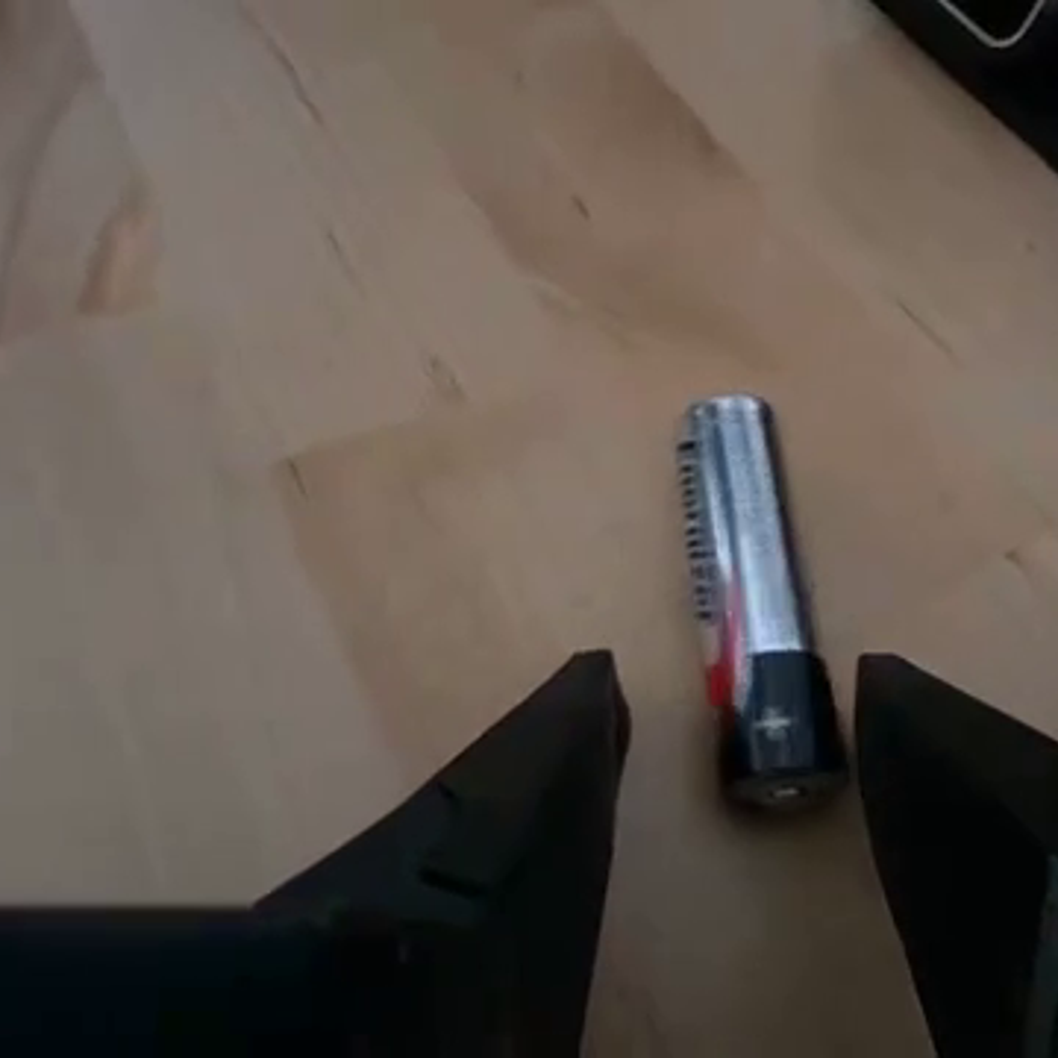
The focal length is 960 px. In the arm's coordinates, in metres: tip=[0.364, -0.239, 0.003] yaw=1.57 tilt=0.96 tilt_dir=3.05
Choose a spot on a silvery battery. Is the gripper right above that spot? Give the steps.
Silvery battery: at (745, 603)
Spot straight below the gripper: (717, 703)
Offset right in the picture ≈ 0.002 m
Offset up in the picture ≈ 0.009 m
Picture right, in the arm's axes = (cos(yaw), sin(yaw)) = (cos(1.57), sin(1.57)) = (0.001, 1.000)
Picture up, in the arm's axes = (-sin(yaw), cos(yaw)) = (-1.000, 0.001)
Move = offset right × picture right + offset up × picture up = 0.002 × (0.001, 1.000) + 0.009 × (-1.000, 0.001) = (-0.009, 0.002) m
New position = tip + move = (0.364, -0.239) + (-0.009, 0.002) = (0.355, -0.237) m
Distance to move = √((-0.009)² + 0.002²) = 0.009 m
Lined up (within 0.02 m)? 0.009 < 0.02, so yes
